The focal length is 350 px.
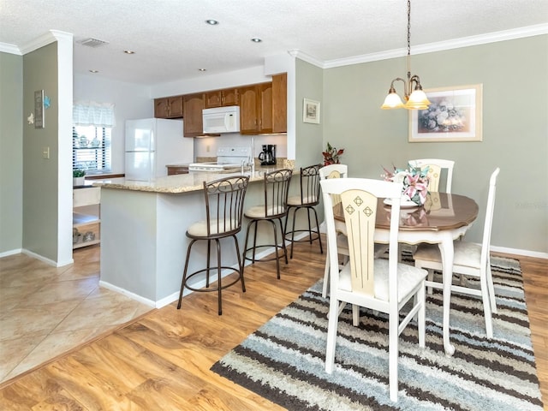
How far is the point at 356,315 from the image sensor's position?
2.30 metres

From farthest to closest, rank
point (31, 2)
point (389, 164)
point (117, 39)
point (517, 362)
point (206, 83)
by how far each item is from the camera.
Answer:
point (206, 83)
point (389, 164)
point (117, 39)
point (31, 2)
point (517, 362)

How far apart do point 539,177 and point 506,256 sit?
88 centimetres

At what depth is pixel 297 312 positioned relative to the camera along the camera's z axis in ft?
8.27

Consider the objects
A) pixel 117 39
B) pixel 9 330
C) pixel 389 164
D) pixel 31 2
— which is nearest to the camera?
pixel 9 330

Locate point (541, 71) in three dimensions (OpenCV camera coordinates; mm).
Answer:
(2665, -1335, 3512)

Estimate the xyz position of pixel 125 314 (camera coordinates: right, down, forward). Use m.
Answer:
(-1.07, 0.79, 2.54)

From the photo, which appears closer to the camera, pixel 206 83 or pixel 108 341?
pixel 108 341

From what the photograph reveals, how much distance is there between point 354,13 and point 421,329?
2.59m

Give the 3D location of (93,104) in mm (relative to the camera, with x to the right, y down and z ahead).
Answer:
(-2800, -1563, 5477)

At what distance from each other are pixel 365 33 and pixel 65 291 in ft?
12.1

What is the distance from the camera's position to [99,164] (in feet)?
18.9

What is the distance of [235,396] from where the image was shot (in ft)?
5.50

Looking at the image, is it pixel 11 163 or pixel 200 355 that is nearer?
pixel 200 355

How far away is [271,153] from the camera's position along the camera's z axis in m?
5.14

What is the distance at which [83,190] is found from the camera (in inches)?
155

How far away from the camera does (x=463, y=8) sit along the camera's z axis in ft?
9.77

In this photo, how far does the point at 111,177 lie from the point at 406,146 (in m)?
4.59

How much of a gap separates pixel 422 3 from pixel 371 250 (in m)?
2.31

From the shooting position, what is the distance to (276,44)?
396 centimetres

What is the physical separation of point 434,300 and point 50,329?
2738 mm

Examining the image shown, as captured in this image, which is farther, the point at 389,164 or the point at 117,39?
the point at 389,164

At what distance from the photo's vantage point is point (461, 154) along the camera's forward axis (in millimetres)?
3986
